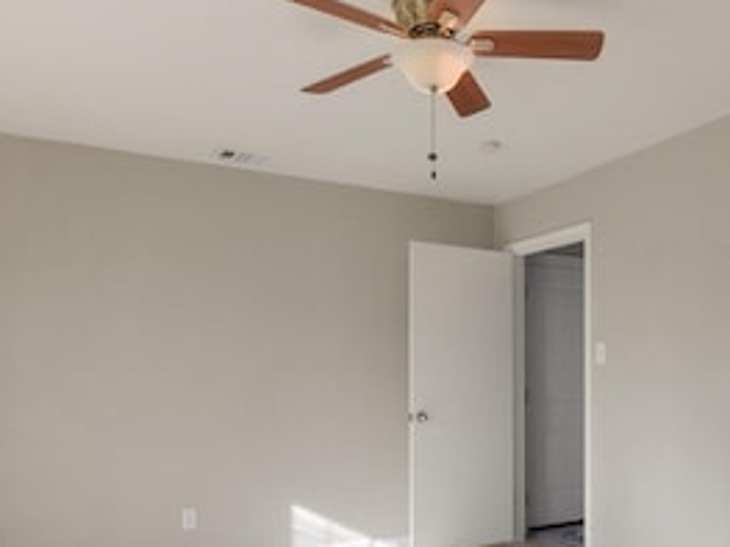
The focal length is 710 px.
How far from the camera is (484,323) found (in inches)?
183

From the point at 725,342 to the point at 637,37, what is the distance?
148cm

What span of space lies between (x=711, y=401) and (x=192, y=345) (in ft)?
9.20

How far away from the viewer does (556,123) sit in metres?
3.43

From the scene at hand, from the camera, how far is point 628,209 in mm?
3807

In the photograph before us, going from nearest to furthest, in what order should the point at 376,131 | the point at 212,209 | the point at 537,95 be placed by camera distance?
the point at 537,95 < the point at 376,131 < the point at 212,209

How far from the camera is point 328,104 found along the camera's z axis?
334cm

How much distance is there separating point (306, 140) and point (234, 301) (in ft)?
3.46

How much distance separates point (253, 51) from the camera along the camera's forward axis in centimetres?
288

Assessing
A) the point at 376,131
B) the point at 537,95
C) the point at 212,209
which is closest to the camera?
the point at 537,95

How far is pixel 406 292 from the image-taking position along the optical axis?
4.73m

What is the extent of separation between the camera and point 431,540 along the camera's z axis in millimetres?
4317

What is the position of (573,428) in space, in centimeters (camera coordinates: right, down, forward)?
(164, 122, 524)

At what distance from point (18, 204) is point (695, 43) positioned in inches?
129

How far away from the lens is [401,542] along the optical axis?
4460mm

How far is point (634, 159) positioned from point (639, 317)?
2.87 ft

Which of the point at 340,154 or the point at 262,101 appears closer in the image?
the point at 262,101

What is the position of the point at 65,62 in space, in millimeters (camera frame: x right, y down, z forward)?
(-1098, -776, 3118)

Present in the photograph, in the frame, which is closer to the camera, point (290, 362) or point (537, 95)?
point (537, 95)

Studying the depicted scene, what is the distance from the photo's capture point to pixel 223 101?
341cm

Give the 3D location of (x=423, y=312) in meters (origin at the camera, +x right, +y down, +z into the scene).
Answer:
(0.40, 0.26, 4.47)

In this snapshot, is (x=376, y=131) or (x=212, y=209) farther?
(x=212, y=209)

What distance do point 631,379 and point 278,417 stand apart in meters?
2.08
